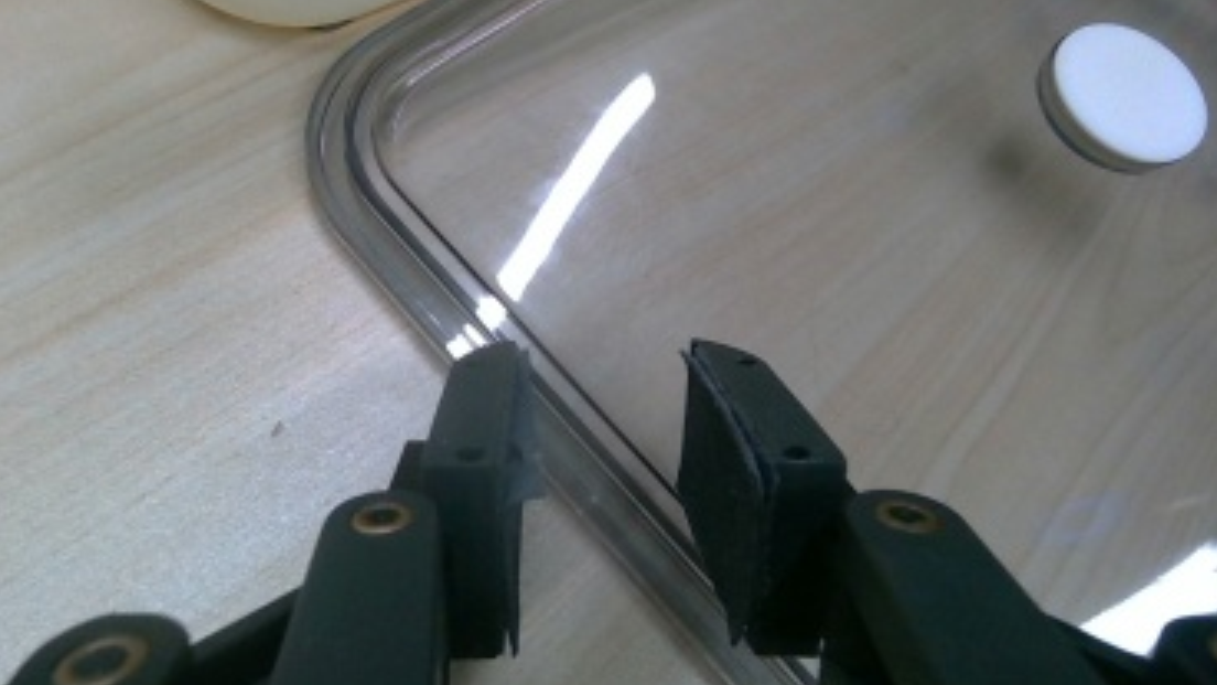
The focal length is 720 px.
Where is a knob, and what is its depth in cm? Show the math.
Position in the image: (1126, 97)
Opposite edges: (1061, 39), (1178, 156)
Size in pixels = √((1178 - 1061)² + (156 - 39)²) = 165 px
Physical size ≈ 3.8 cm
Distance from the camera = focal length × physical size / size in pixels = 720 × 3.8 / 165 = 16.6 cm
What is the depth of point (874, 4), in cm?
19.5
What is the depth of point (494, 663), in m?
0.102
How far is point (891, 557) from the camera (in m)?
0.060
